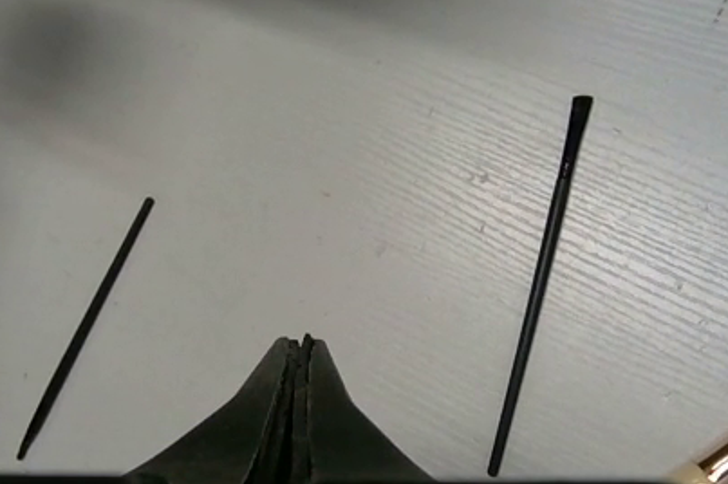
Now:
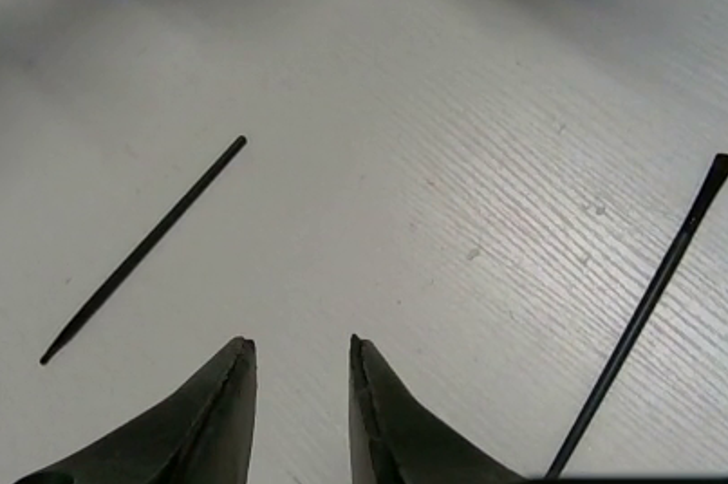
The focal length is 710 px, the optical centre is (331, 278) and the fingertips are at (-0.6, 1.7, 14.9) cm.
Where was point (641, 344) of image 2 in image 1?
[551, 293]
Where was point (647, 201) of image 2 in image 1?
[523, 158]
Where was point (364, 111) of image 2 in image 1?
[250, 145]
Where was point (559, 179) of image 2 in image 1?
[439, 160]
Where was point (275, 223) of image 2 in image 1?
[197, 269]
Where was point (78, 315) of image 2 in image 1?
[41, 405]
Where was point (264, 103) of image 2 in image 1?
[159, 162]
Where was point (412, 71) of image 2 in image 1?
[285, 97]
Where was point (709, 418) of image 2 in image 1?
[628, 345]
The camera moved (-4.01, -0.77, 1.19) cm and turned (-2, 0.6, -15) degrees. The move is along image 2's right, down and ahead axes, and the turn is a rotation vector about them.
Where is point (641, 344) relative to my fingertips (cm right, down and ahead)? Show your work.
Match in image 1: (551, 293)
Lens distortion: small
With the camera's turn undone = (551, 293) rotated by (2, -0.6, 15) degrees = (535, 324)
Disparity in x = 535 - 641 = -106 px
Pixels from centre = 535 - 331 = 204 px
Depth = (focal length × move right - pixels from centre × move ahead) / disparity = (710 × (-4.01) - 204 × 1.19) / (-106) = (-2847.1 - 242.76) / (-106) = -3089.86 / (-106) = 29.1 cm
Right of the camera ≈ 12.9 cm
Down from the camera ≈ 2.7 cm
From the fingertips = (right, down, depth) - fingertips = (12.9, 2.7, 29.1) - (-0.6, 1.7, 14.9) = (13.5, 1.0, 14.2) cm
Between the fingers? no
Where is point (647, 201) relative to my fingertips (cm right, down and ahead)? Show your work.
Match in image 1: (523, 158)
Lens distortion: small
With the camera's turn undone = (523, 158) rotated by (2, -0.6, 15) degrees = (544, 186)
Disparity in x = 544 - 647 = -103 px
Pixels from centre = 544 - 331 = 213 px
Depth = (focal length × move right - pixels from centre × move ahead) / disparity = (710 × (-4.01) - 213 × 1.19) / (-103) = (-2847.1 - 253.47) / (-103) = -3100.57 / (-103) = 30.1 cm
Right of the camera = (x - centre x) × depth / focal length = (647 - 331) × 30.1 / 710 = 13.4 cm
Down from the camera = (y - centre y) × depth / focal length = (201 - 278) × 30.1 / 710 = -3.3 cm
From the fingertips = (right, down, depth) - fingertips = (13.4, -3.3, 30.1) - (-0.6, 1.7, 14.9) = (14.0, -5.0, 15.2) cm
Between the fingers? no
